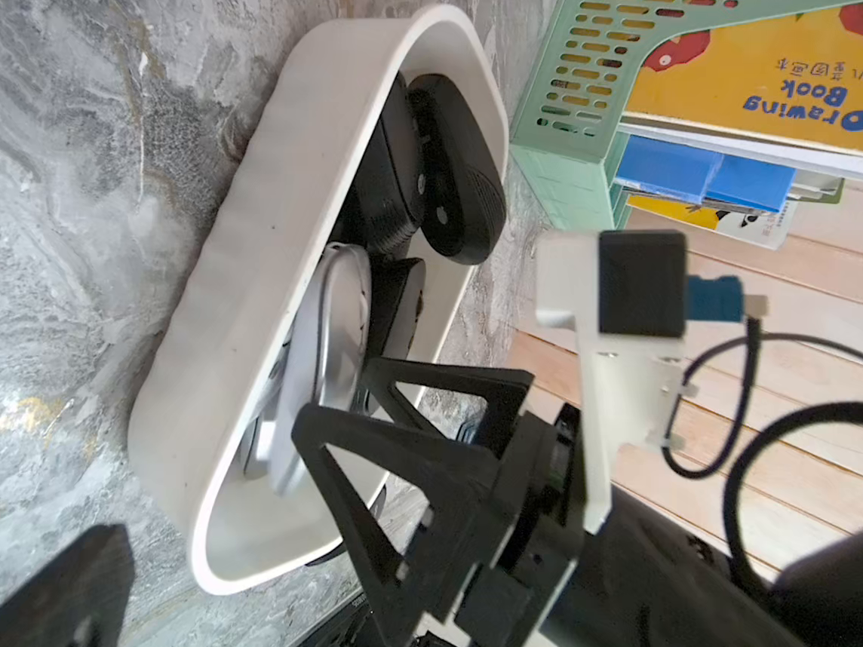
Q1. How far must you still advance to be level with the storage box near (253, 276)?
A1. Approx. 98 mm.

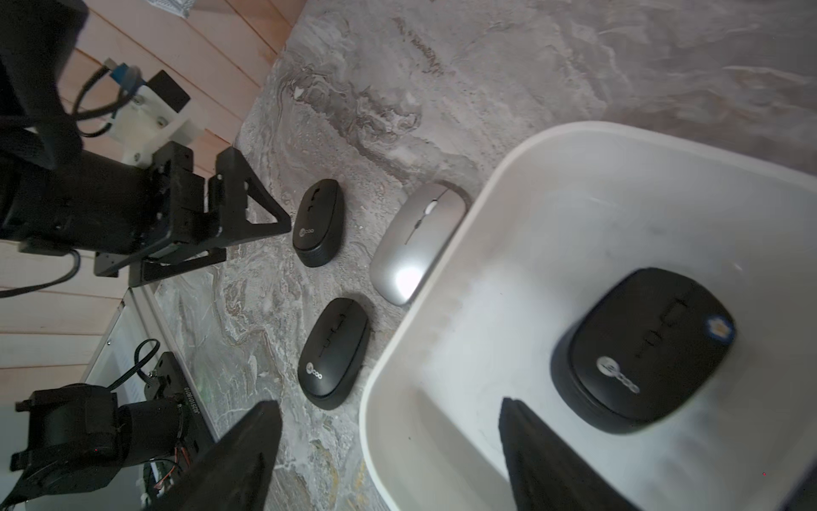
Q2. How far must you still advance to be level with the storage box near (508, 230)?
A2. Approx. 154 mm.

